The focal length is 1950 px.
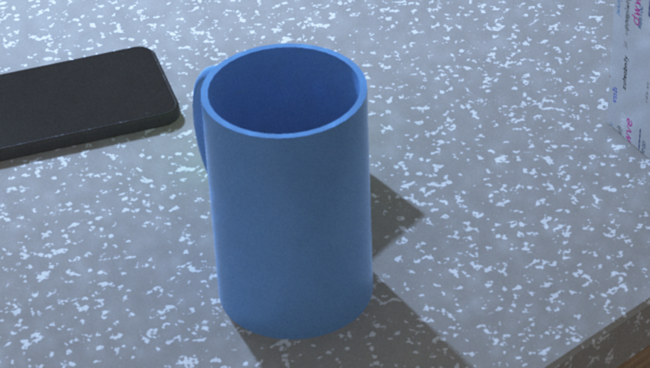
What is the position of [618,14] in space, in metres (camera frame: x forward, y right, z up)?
(0.957, 0.144, 0.083)

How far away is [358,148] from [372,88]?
0.659 ft

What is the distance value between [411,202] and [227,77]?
139 millimetres

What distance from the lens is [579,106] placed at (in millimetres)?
1012

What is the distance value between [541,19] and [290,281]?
0.964ft

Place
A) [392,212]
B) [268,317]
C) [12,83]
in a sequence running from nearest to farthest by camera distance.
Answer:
[268,317]
[392,212]
[12,83]

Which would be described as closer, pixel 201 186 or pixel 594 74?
pixel 201 186

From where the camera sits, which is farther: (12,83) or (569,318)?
(12,83)

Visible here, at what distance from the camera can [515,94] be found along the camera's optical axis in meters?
1.023

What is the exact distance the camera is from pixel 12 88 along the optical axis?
103.1 cm

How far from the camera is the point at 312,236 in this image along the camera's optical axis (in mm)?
843

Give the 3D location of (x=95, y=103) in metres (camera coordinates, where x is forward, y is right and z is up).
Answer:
(1.017, -0.120, 0.042)

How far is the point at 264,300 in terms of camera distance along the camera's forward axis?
866 millimetres

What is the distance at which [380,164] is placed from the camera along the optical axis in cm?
97.9

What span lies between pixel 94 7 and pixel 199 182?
0.593 ft

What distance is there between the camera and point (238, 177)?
829 mm

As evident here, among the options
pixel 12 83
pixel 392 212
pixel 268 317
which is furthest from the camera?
pixel 12 83

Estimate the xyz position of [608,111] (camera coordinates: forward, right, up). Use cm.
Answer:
(99.5, 14.5, 3.7)

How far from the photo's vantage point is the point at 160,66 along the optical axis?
1.044 m

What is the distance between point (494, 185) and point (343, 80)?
0.135 m

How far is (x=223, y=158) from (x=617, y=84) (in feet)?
0.801

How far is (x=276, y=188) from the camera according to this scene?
2.708 feet
